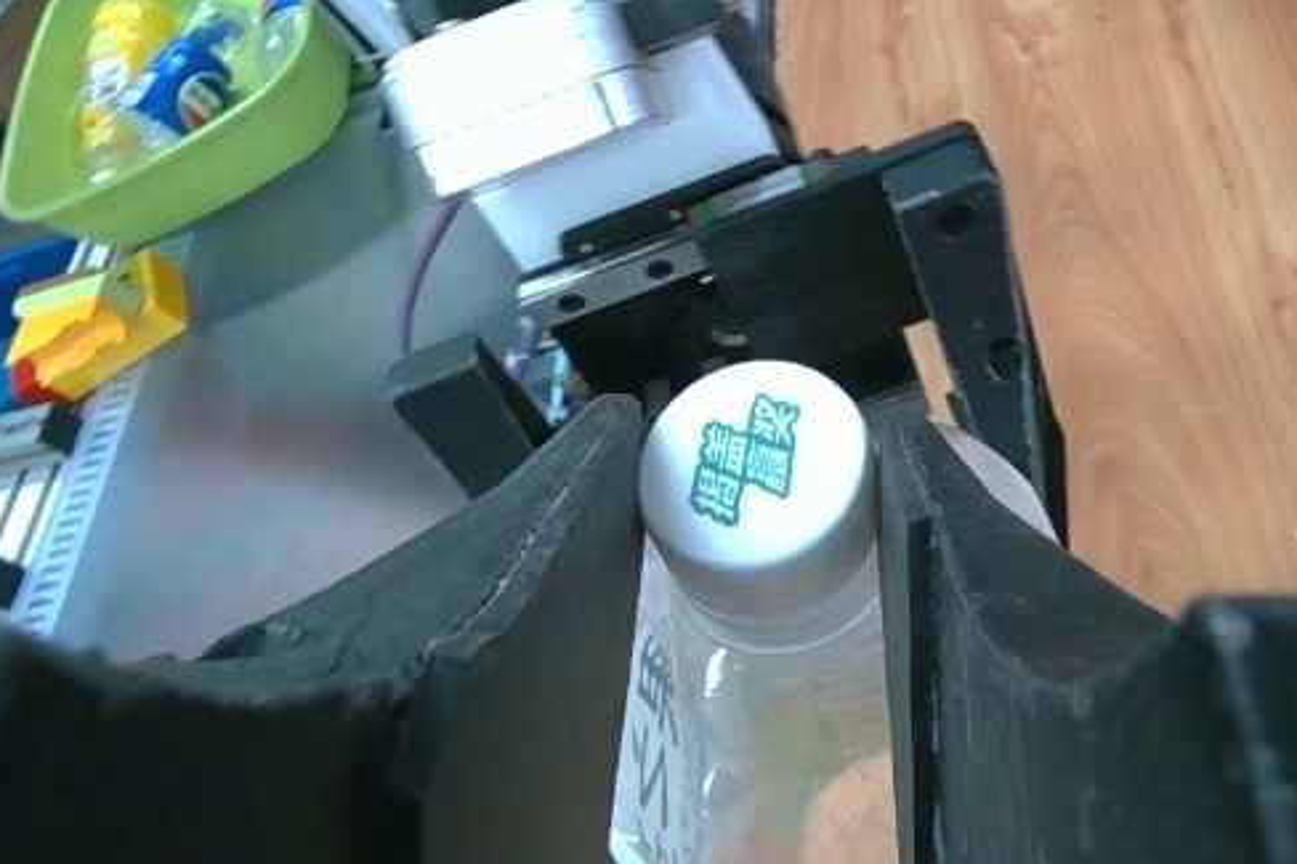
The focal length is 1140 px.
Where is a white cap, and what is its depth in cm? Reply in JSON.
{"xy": [758, 442], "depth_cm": 13.3}
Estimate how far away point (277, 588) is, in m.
0.650
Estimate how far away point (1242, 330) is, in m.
0.543
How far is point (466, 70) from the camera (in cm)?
18.4
